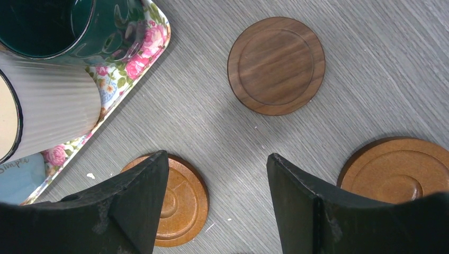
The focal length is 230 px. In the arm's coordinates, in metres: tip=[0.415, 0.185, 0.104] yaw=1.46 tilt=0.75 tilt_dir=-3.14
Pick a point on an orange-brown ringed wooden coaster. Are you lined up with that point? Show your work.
Orange-brown ringed wooden coaster: at (184, 211)
Going straight down, the gripper lands at: (227, 135)
Gap right in the image ≈ -0.047 m
Gap up in the image ≈ -0.084 m
Image right, in the arm's axes = (cos(yaw), sin(yaw)) = (cos(1.46), sin(1.46)) = (0.111, 0.994)
Image up, in the arm's axes = (-sin(yaw), cos(yaw)) = (-0.994, 0.111)
Move = gap right × image right + gap up × image up = -0.047 × (0.111, 0.994) + (-0.084) × (-0.994, 0.111) = (0.078, -0.056) m
New position = tip + move = (0.415, 0.185) + (0.078, -0.056) = (0.493, 0.129) m
Length of the move = √(0.078² + (-0.056)²) = 0.096 m
Lined up (within 0.02 m)? 0.096 ≥ 0.02, so no
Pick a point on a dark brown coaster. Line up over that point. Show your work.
Dark brown coaster: at (276, 64)
Going straight down, the gripper lands at: (227, 135)
Gap right in the image ≈ 0.047 m
Gap up in the image ≈ 0.070 m
Image right, in the arm's axes = (cos(yaw), sin(yaw)) = (cos(1.46), sin(1.46)) = (0.111, 0.994)
Image up, in the arm's axes = (-sin(yaw), cos(yaw)) = (-0.994, 0.111)
Move = gap right × image right + gap up × image up = 0.047 × (0.111, 0.994) + 0.070 × (-0.994, 0.111) = (-0.064, 0.054) m
New position = tip + move = (0.415, 0.185) + (-0.064, 0.054) = (0.351, 0.239) m
Length of the move = √((-0.064)² + 0.054²) = 0.084 m
Lined up already (within 0.02 m)? 0.084 ≥ 0.02, so no
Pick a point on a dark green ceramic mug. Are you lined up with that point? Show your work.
Dark green ceramic mug: at (69, 32)
Going straight down, the gripper lands at: (227, 135)
Gap right in the image ≈ -0.151 m
Gap up in the image ≈ 0.104 m
Image right, in the arm's axes = (cos(yaw), sin(yaw)) = (cos(1.46), sin(1.46)) = (0.111, 0.994)
Image up, in the arm's axes = (-sin(yaw), cos(yaw)) = (-0.994, 0.111)
Move = gap right × image right + gap up × image up = -0.151 × (0.111, 0.994) + 0.104 × (-0.994, 0.111) = (-0.120, -0.139) m
New position = tip + move = (0.415, 0.185) + (-0.120, -0.139) = (0.295, 0.046) m
Length of the move = √((-0.120)² + (-0.139)²) = 0.184 m
Lined up (within 0.02 m)? 0.184 ≥ 0.02, so no
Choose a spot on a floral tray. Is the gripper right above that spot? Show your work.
Floral tray: at (116, 78)
Going straight down, the gripper lands at: (227, 135)
Gap right in the image ≈ -0.117 m
Gap up in the image ≈ 0.060 m
Image right, in the arm's axes = (cos(yaw), sin(yaw)) = (cos(1.46), sin(1.46)) = (0.111, 0.994)
Image up, in the arm's axes = (-sin(yaw), cos(yaw)) = (-0.994, 0.111)
Move = gap right × image right + gap up × image up = -0.117 × (0.111, 0.994) + 0.060 × (-0.994, 0.111) = (-0.073, -0.110) m
New position = tip + move = (0.415, 0.185) + (-0.073, -0.110) = (0.342, 0.075) m
Length of the move = √((-0.073)² + (-0.110)²) = 0.132 m
Lined up (within 0.02 m)? 0.132 ≥ 0.02, so no
